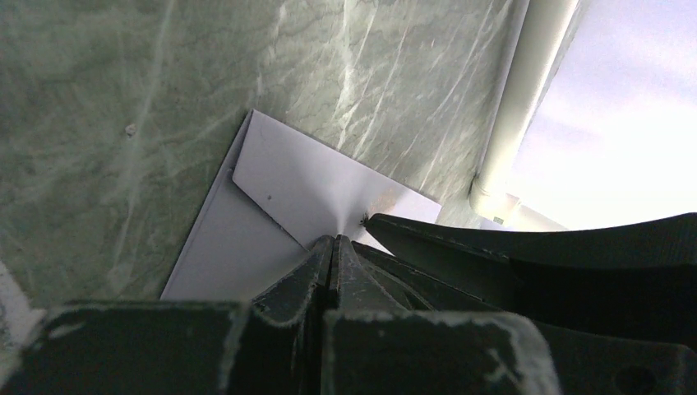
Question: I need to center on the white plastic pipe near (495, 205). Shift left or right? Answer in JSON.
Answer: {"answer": "right"}

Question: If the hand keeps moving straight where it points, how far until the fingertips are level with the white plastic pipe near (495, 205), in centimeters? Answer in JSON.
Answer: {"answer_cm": 14.6}

